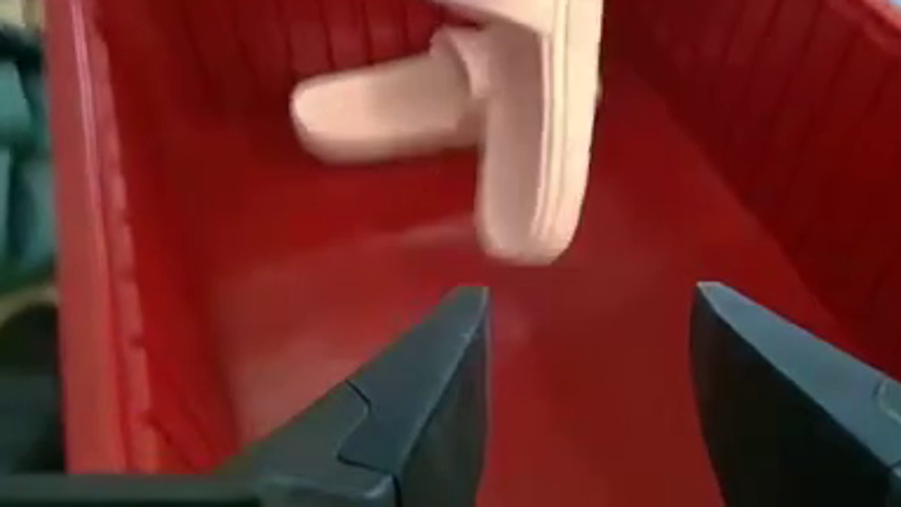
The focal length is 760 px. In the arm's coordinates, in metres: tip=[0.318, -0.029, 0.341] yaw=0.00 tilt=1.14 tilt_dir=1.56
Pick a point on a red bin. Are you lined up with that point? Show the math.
Red bin: pixel (756, 111)
Going straight down, the gripper lands: below the picture
Offset right in the picture ≈ 0.153 m
Offset up in the picture ≈ 0.341 m
Picture right, in the arm's axes = (cos(yaw), sin(yaw)) = (cos(0.00), sin(0.00)) = (1.000, 0.000)
Picture up, in the arm's axes = (-sin(yaw), cos(yaw)) = (0.000, 1.000)
Move = offset right * picture right + offset up * picture up = 0.153 * (1.000, 0.000) + 0.341 * (0.000, 1.000) = (0.153, 0.341) m
Goal = tip + move = (0.318, -0.029) + (0.153, 0.341) = (0.471, 0.312) m
Distance to move = sqrt(0.153^2 + 0.341^2) = 0.374 m
Lined up (within 0.02 m)? 0.374 >= 0.02, so no
